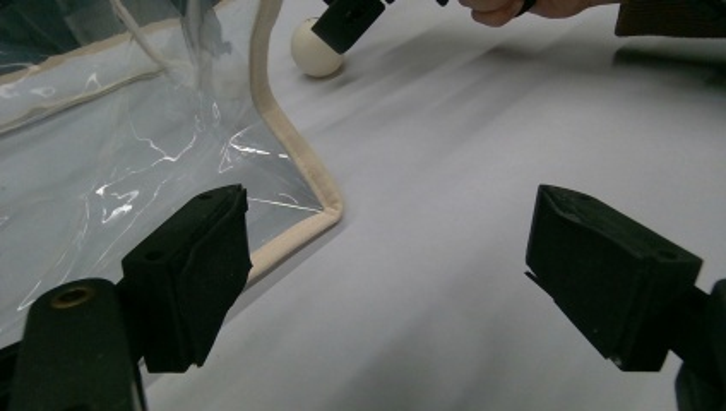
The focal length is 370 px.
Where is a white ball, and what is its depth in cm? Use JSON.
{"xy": [315, 57], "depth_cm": 26.2}
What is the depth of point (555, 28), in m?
0.315
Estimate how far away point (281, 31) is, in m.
0.354
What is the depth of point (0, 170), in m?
0.231
